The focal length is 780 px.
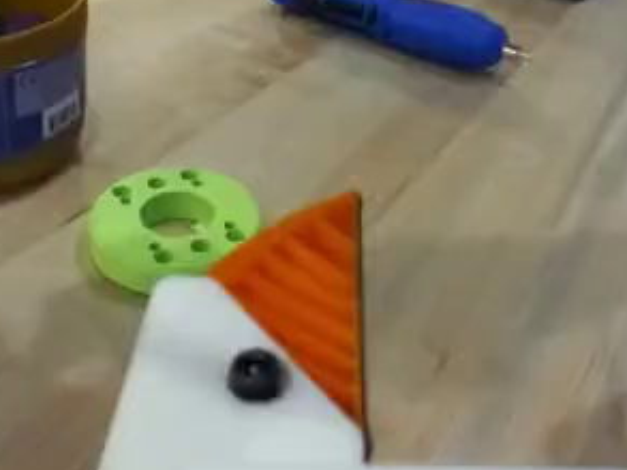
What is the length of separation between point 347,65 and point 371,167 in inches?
5.50

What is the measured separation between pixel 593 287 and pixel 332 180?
16.6cm

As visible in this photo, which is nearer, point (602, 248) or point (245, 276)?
point (245, 276)

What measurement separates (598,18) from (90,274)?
0.557 metres

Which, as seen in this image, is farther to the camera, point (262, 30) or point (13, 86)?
point (262, 30)

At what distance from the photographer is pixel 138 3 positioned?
0.652 meters

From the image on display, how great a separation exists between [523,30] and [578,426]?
0.437 m

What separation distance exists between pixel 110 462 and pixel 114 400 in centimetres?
23.3

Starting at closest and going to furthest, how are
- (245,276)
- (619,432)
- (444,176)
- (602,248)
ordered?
(245,276) → (619,432) → (602,248) → (444,176)

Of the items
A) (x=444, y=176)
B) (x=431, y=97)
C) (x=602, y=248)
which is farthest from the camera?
(x=431, y=97)

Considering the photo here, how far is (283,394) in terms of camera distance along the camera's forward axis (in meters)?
0.131

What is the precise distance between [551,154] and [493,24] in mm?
124

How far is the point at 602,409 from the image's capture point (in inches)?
14.25

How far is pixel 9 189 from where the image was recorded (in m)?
0.439

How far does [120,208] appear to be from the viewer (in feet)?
1.342

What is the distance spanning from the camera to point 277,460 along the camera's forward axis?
11.8 centimetres

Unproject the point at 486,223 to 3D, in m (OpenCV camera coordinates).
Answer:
(0.104, -0.007, 0.463)

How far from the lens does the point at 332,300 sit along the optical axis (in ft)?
0.506

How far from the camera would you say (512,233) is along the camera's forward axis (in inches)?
17.97

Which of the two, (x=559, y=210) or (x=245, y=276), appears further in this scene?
(x=559, y=210)

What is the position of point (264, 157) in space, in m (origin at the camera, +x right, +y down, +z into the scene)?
(-0.031, -0.050, 0.495)

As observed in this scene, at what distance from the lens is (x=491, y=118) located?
558 millimetres

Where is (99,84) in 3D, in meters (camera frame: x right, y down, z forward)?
(-0.148, -0.105, 0.544)
